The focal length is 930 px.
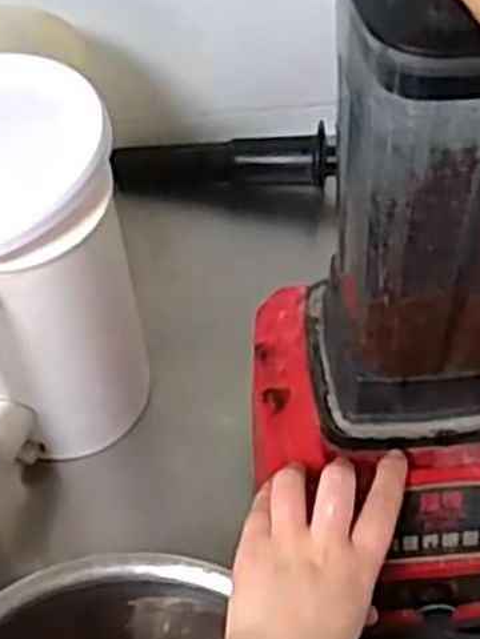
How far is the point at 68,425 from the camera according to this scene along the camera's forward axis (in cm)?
73.1

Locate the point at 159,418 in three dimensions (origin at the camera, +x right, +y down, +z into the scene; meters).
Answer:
(-0.076, 0.094, 0.872)

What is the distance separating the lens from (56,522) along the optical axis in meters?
0.778

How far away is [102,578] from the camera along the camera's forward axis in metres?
0.570

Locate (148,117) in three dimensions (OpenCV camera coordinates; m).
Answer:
(-0.087, -0.187, 0.915)

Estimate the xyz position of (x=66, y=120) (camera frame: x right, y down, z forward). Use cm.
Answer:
(-11.5, -12.9, 63.5)

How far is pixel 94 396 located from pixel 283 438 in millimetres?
193

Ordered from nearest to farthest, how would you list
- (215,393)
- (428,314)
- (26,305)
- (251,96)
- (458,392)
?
1. (428,314)
2. (458,392)
3. (26,305)
4. (215,393)
5. (251,96)

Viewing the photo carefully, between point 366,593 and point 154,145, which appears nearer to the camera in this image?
point 366,593

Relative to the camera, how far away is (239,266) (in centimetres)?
87.3

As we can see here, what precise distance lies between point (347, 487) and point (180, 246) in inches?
16.93

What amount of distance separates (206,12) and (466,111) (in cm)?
47.8

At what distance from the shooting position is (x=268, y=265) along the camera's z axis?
86.9 cm

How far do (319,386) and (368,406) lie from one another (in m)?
0.040

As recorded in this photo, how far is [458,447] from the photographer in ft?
1.848

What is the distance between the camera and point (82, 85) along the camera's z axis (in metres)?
0.652

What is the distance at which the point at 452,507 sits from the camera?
54.4 cm

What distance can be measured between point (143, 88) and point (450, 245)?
52.7 centimetres

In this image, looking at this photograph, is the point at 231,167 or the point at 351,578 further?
the point at 231,167

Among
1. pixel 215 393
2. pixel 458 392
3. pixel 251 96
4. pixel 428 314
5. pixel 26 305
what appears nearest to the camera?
pixel 428 314

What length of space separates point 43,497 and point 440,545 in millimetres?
365

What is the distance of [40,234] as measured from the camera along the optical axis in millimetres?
596

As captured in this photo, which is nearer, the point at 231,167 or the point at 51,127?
the point at 51,127
